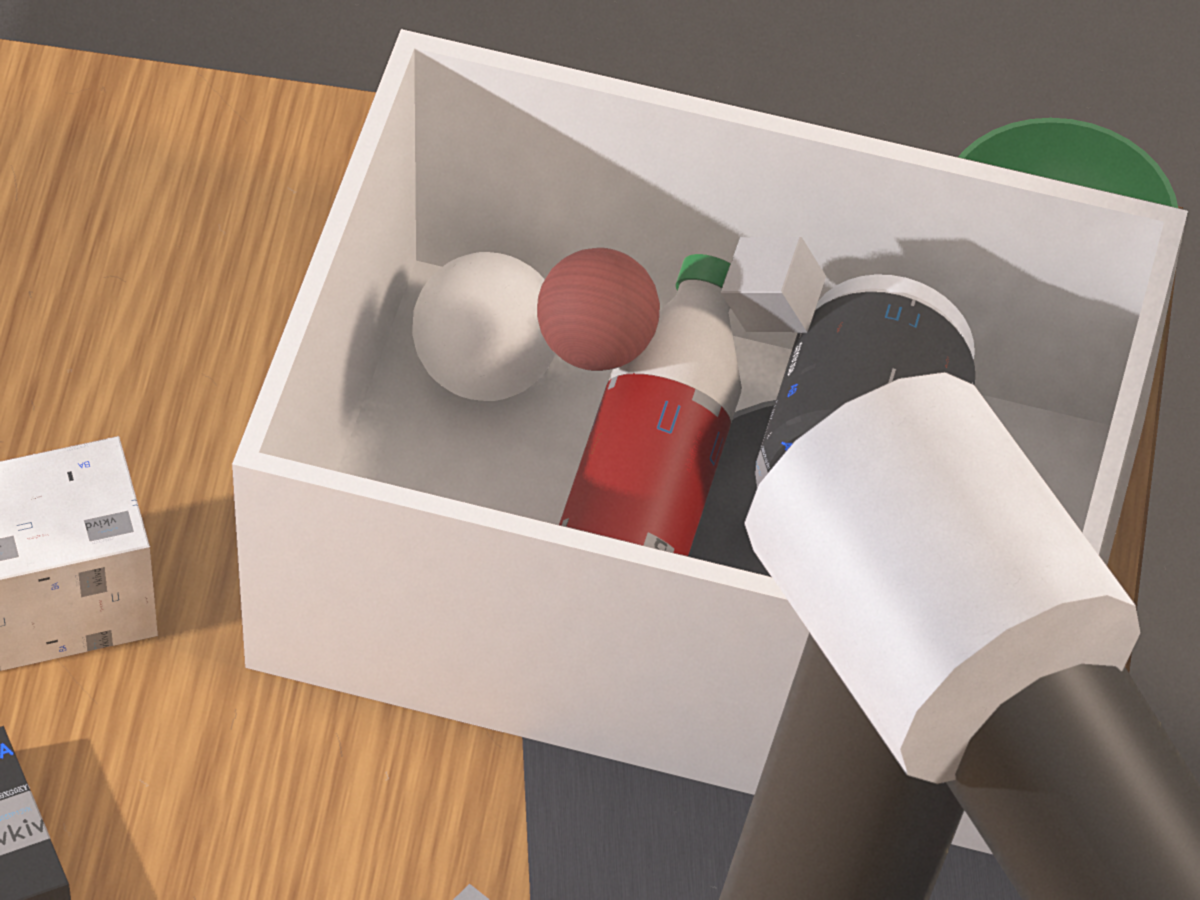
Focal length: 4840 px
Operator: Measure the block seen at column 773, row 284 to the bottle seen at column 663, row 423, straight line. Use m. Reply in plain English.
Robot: 0.08 m or so.
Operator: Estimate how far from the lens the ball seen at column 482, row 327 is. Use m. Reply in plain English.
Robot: Somewhere near 2.32 m.
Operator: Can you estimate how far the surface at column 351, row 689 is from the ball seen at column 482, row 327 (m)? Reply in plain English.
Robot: 0.19 m
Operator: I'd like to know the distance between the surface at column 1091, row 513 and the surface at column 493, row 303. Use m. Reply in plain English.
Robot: Best guess: 0.34 m.
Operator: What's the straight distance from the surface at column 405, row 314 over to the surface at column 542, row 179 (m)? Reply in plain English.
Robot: About 0.11 m.
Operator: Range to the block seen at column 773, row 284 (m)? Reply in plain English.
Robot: Somewhere near 2.23 m.
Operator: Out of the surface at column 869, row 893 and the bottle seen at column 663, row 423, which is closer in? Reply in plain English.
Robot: The surface at column 869, row 893.
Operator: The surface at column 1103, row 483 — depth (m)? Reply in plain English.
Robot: The surface at column 1103, row 483 sits about 2.15 m away.
